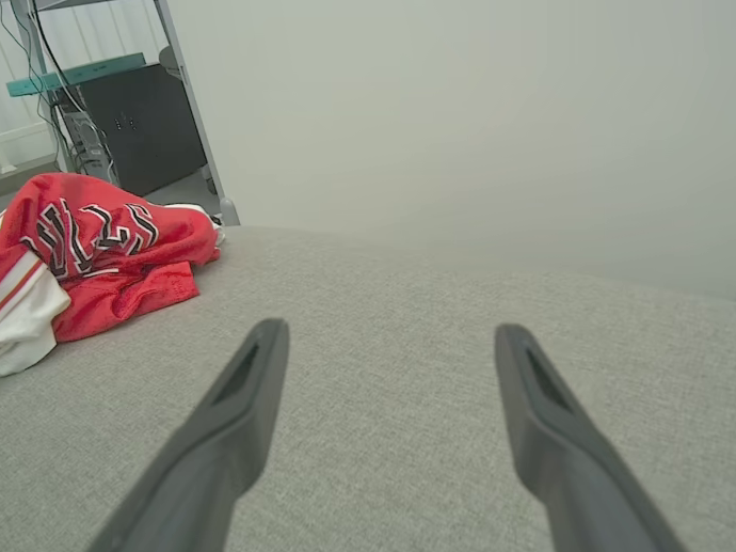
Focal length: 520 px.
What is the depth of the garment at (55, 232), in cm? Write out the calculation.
True span ≈ 12.2 cm
Edge pixels: (33, 179), (98, 331)
Span in pixels = √((98 - 33)² + (331 - 179)²) = 165 px
Distance from the camera = focal length × true span / span in pixels = 520 × 12.2 / 165 = 38.4 cm
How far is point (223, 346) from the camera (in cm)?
35.1
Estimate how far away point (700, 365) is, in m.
0.27
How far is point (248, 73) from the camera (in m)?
0.88
